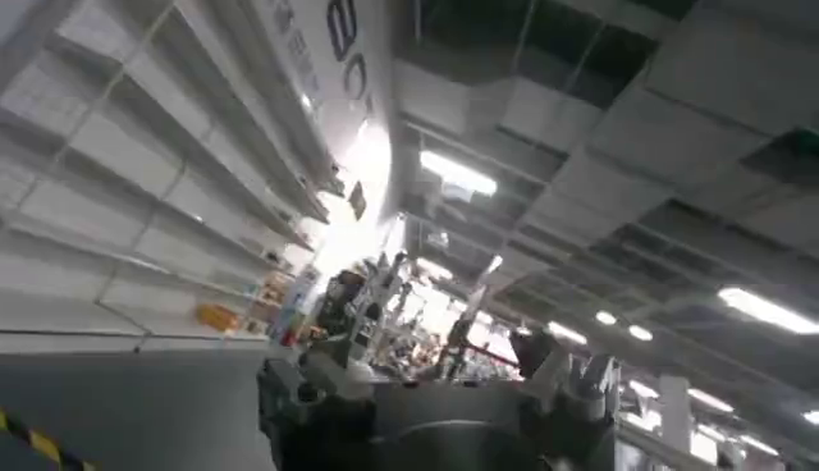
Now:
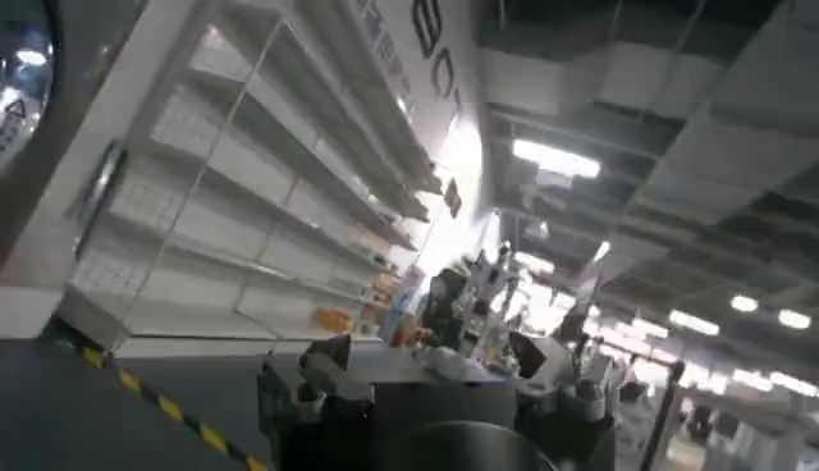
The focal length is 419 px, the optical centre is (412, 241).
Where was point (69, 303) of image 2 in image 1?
out of view
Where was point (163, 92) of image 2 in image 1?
[15, 56]
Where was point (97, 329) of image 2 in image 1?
out of view
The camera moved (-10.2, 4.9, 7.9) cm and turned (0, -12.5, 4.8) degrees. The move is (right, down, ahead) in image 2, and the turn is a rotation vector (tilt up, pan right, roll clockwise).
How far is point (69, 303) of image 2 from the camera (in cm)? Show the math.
Match in image 1: out of view, so can't triangulate
Depth ≈ 168.0 cm
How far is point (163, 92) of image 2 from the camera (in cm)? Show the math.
Match in image 1: (15, 56)
Lens distortion: small
With the camera's turn undone = (15, 56) rotated by (0, 12.5, -4.8) degrees = (150, 110)
Parallax in y = 110 - 92 = 18 px
Pixels from centre = 110 - 241 = -131 px
Depth = (focal length · move down - pixels from centre · move ahead) / parallax = (419 · 4.9 - (-131) · 7.9) / 18 = (2053.1 - (-1034.9)) / 18 = 3088 / 18 = 171.6 cm
